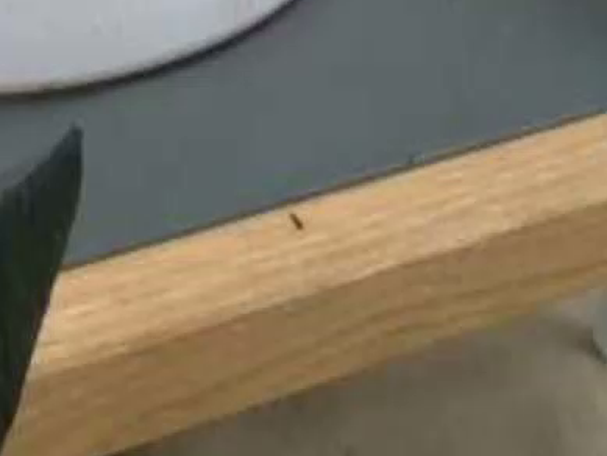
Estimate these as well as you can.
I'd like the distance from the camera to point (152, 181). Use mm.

185

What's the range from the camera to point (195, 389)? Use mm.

164

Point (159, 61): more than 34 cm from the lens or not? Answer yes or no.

No

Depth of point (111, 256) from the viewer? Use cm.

16.9

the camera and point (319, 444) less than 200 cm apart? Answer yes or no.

Yes

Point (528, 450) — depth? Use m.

1.088

